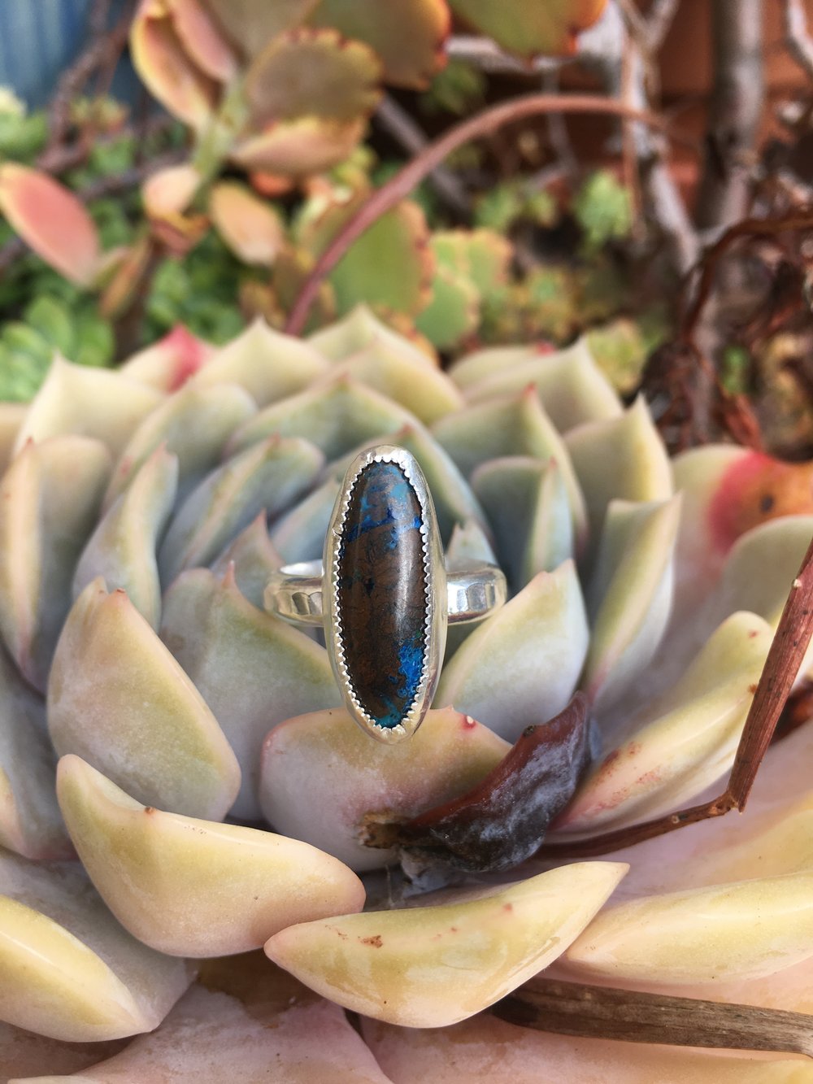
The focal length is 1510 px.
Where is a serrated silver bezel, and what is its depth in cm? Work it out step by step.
Position in the image: (431, 594)
Edges: (385, 445), (392, 744)
Size in the image = √((392 − 385)² + (744 − 445)²) = 299 px
Real size ≈ 2.7 cm
Depth = focal length × real size ÷ size in the image = 1510 × 2.7 ÷ 299 = 13.6 cm
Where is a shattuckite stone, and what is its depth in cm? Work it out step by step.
Position in the image: (383, 593)
Edges: (380, 463), (387, 728)
Size in the image = √((387 − 380)² + (728 − 463)²) = 265 px
Real size ≈ 2.4 cm
Depth = focal length × real size ÷ size in the image = 1510 × 2.4 ÷ 265 = 13.7 cm
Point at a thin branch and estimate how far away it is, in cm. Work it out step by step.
Position in the image: (436, 156)
Edges: (286, 325), (598, 94)
Size in the image = √((598 − 286)² + (325 − 94)²) = 388 px
Real size ≈ 5.3 cm
Depth = focal length × real size ÷ size in the image = 1510 × 5.3 ÷ 388 = 20.6 cm
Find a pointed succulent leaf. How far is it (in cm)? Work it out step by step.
Position in the image: (445, 946)
Edges: (305, 982), (627, 868)
Size in the image = √((627 − 305)² + (982 − 868)²) = 342 px
Real size ≈ 2.8 cm
Depth = focal length × real size ÷ size in the image = 1510 × 2.8 ÷ 342 = 12.4 cm
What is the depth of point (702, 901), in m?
0.126
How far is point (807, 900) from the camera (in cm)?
12.5
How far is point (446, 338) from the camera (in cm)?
24.1
